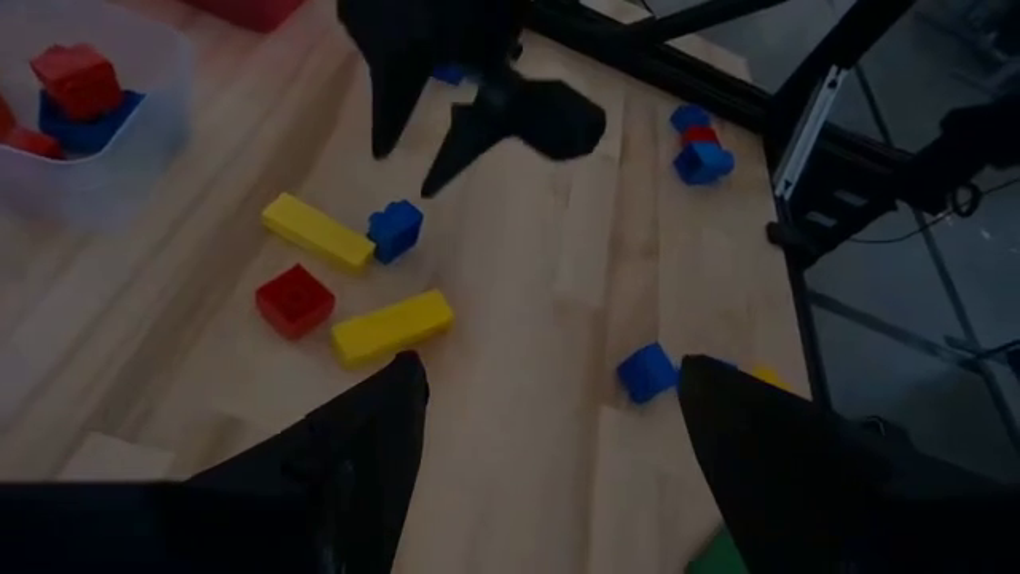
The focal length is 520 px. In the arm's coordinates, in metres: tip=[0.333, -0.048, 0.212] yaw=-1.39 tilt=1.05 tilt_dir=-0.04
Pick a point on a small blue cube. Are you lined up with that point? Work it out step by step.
Small blue cube: at (83, 136)
Going straight down, the gripper lands at: (388, 562)
Error right in the image ≈ -0.227 m
Error up in the image ≈ 0.217 m
Image right, in the arm's axes = (cos(yaw), sin(yaw)) = (cos(-1.39), sin(-1.39)) = (0.180, -0.984)
Image up, in the arm's axes = (-sin(yaw), cos(yaw)) = (0.984, 0.180)
Move = error right × image right + error up × image up = -0.227 × (0.180, -0.984) + 0.217 × (0.984, 0.180) = (0.173, 0.262) m
New position = tip + move = (0.333, -0.048) + (0.173, 0.262) = (0.506, 0.214) m
Length of the move = √(0.173² + 0.262²) = 0.314 m
Lined up (within 0.02 m)? 0.314 ≥ 0.02, so no
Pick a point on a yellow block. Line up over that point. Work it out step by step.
Yellow block: at (292, 217)
Going straight down, the gripper lands at: (388, 562)
Error right in the image ≈ -0.097 m
Error up in the image ≈ 0.195 m
Image right, in the arm's axes = (cos(yaw), sin(yaw)) = (cos(-1.39), sin(-1.39)) = (0.180, -0.984)
Image up, in the arm's axes = (-sin(yaw), cos(yaw)) = (0.984, 0.180)
Move = error right × image right + error up × image up = -0.097 × (0.180, -0.984) + 0.195 × (0.984, 0.180) = (0.174, 0.131) m
New position = tip + move = (0.333, -0.048) + (0.174, 0.131) = (0.507, 0.083) m
Length of the move = √(0.174² + 0.131²) = 0.218 m
Lined up before moving (within 0.02 m)? 0.218 ≥ 0.02, so no
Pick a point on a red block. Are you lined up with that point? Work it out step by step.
Red block: at (295, 302)
Going straight down, the gripper lands at: (388, 562)
Error right in the image ≈ -0.078 m
Error up in the image ≈ 0.128 m
Image right, in the arm's axes = (cos(yaw), sin(yaw)) = (cos(-1.39), sin(-1.39)) = (0.180, -0.984)
Image up, in the arm's axes = (-sin(yaw), cos(yaw)) = (0.984, 0.180)
Move = error right × image right + error up × image up = -0.078 × (0.180, -0.984) + 0.128 × (0.984, 0.180) = (0.112, 0.100) m
New position = tip + move = (0.333, -0.048) + (0.112, 0.100) = (0.445, 0.052) m
Length of the move = √(0.112² + 0.100²) = 0.150 m
Lined up (within 0.02 m)? 0.150 ≥ 0.02, so no
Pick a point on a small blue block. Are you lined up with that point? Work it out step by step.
Small blue block: at (394, 224)
Going straight down, the gripper lands at: (388, 562)
Error right in the image ≈ -0.033 m
Error up in the image ≈ 0.193 m
Image right, in the arm's axes = (cos(yaw), sin(yaw)) = (cos(-1.39), sin(-1.39)) = (0.180, -0.984)
Image up, in the arm's axes = (-sin(yaw), cos(yaw)) = (0.984, 0.180)
Move = error right × image right + error up × image up = -0.033 × (0.180, -0.984) + 0.193 × (0.984, 0.180) = (0.184, 0.067) m
New position = tip + move = (0.333, -0.048) + (0.184, 0.067) = (0.517, 0.019) m
Length of the move = √(0.184² + 0.067²) = 0.196 m
Lined up (within 0.02 m)? 0.196 ≥ 0.02, so no
